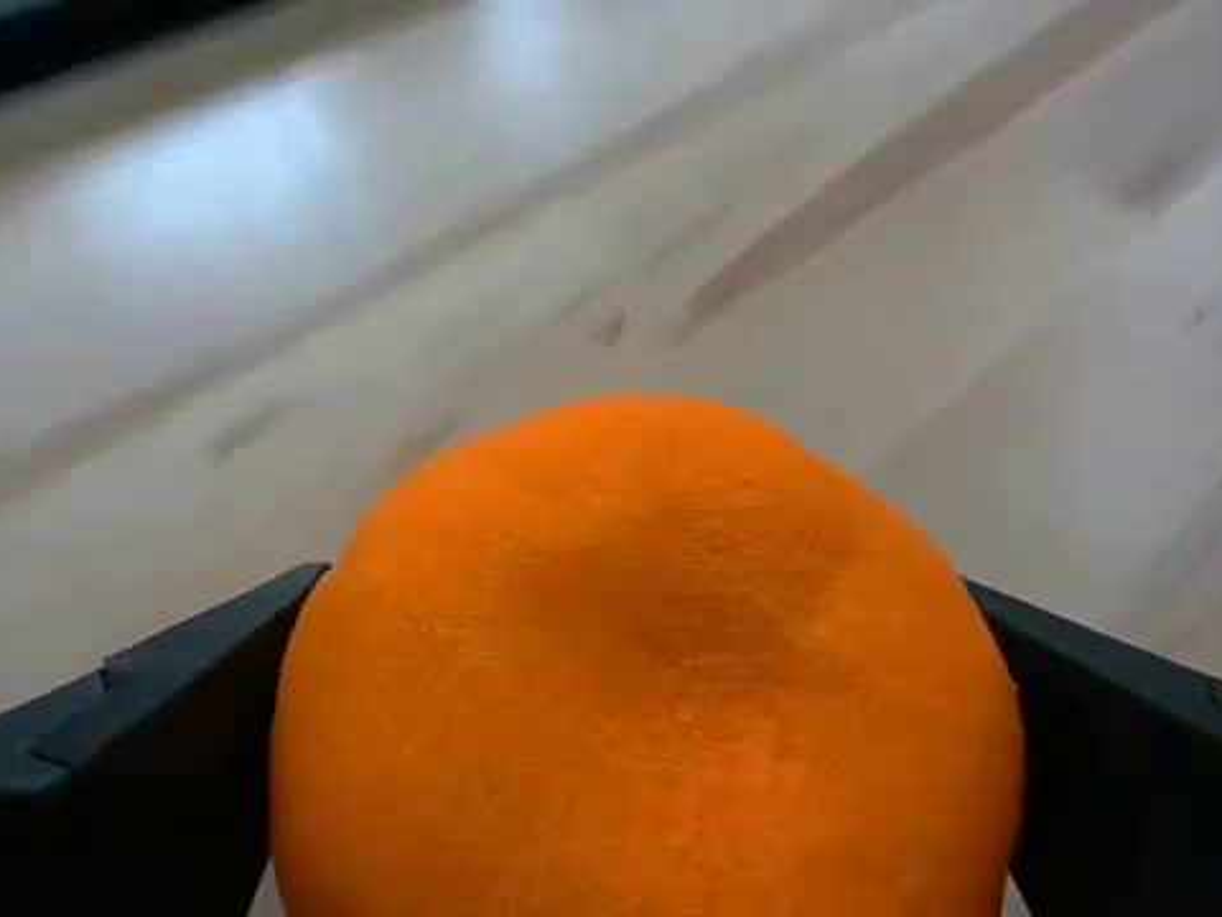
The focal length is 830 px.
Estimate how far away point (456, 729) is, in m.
0.068
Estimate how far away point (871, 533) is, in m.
0.079
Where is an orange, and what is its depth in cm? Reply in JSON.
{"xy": [647, 701], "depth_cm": 7.0}
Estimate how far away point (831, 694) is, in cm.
7.0
